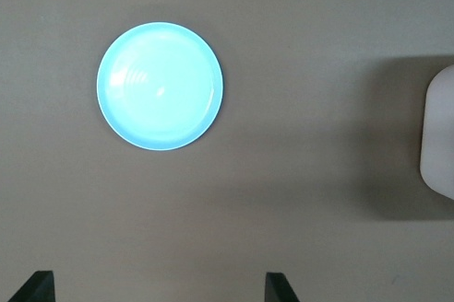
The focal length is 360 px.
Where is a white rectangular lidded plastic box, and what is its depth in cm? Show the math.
Position in the image: (448, 135)
Opposite edges: (447, 67), (447, 196)
Size in the image = 196 - 67 = 129 px
True size ≈ 18.3 cm
Distance = focal length · true size / size in the image = 360 · 18.3 / 129 = 51.1 cm
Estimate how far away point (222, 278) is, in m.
0.591
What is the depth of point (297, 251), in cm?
58.3
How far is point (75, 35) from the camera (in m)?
0.529
